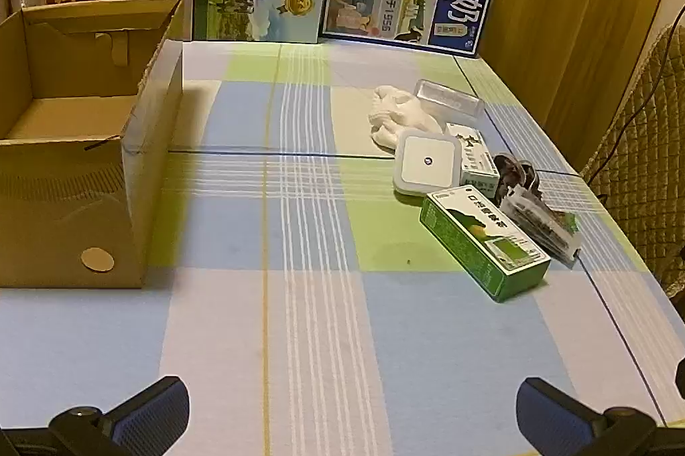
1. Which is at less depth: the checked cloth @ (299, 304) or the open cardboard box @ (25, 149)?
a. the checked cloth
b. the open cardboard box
b
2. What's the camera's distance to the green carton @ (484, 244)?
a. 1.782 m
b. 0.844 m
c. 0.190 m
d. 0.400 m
d
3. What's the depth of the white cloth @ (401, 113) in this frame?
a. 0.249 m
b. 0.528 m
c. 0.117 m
b
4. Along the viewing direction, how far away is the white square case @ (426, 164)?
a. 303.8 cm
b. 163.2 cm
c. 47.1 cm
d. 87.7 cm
c
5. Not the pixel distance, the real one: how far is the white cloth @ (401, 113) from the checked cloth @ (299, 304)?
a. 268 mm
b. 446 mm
a
